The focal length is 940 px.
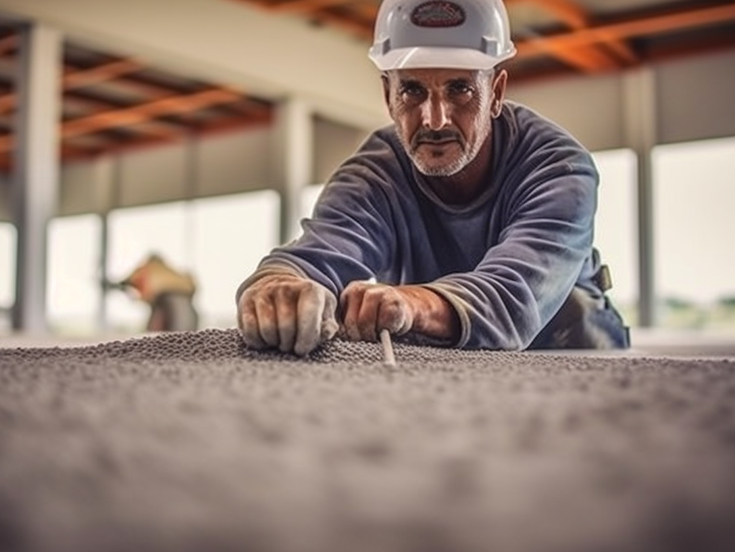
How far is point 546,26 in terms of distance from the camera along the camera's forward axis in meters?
7.05

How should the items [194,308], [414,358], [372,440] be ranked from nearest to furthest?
[372,440] → [414,358] → [194,308]

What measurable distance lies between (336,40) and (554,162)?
6033mm

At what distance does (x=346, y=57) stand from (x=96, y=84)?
236cm

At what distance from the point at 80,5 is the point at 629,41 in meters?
4.22

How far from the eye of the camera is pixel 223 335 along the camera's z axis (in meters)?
1.31

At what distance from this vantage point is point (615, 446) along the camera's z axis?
464 millimetres

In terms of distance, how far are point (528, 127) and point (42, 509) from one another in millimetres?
1452

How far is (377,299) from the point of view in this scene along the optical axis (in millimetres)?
1235

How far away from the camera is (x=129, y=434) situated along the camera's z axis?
0.50m

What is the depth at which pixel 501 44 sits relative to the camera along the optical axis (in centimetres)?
164

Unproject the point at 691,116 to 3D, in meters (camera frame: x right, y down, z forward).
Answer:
(2.48, -1.22, 7.33)

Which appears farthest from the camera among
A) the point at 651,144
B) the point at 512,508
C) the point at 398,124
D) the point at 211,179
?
the point at 211,179

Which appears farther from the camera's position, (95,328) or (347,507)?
(95,328)

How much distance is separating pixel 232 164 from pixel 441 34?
8603 millimetres

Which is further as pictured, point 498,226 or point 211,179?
point 211,179

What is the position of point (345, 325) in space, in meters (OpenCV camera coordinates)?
(-0.03, 0.07, 1.26)

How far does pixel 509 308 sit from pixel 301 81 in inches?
233

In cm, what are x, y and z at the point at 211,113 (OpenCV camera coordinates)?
(-158, -164, 948)

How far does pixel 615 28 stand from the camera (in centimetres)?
673

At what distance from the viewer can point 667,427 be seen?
517 millimetres

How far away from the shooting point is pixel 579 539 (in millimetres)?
323

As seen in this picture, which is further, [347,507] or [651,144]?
[651,144]
